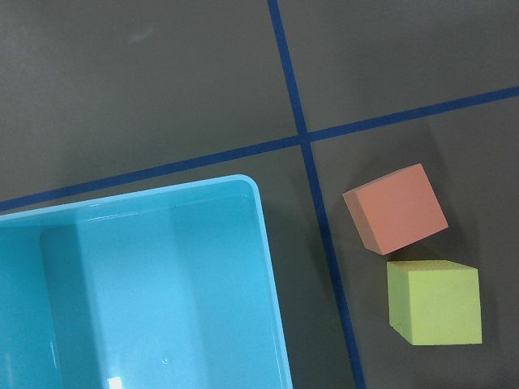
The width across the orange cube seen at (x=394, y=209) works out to 78 mm.
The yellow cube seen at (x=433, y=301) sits 326 mm from the camera.
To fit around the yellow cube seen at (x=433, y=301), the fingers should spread 81 mm.
